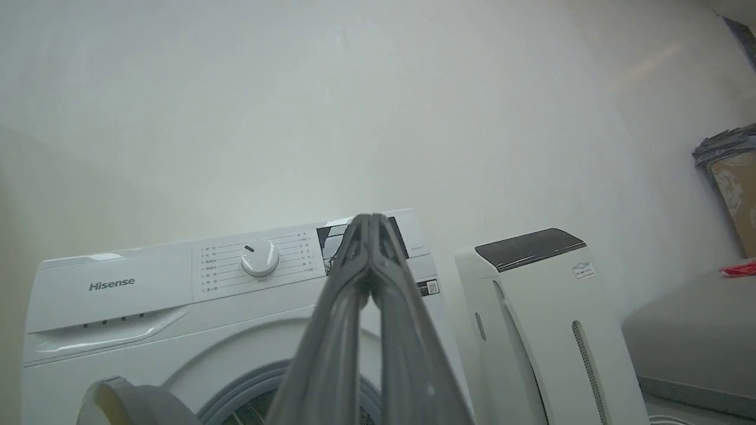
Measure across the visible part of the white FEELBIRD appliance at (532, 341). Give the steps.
True size ~ 40.1 cm
Edges: (480, 354), (617, 321)
Size in pixels = sqrt((617 - 480)**2 + (354 - 321)**2) = 141 px
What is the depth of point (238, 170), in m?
0.998
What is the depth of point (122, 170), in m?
0.908
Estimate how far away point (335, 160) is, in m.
1.088
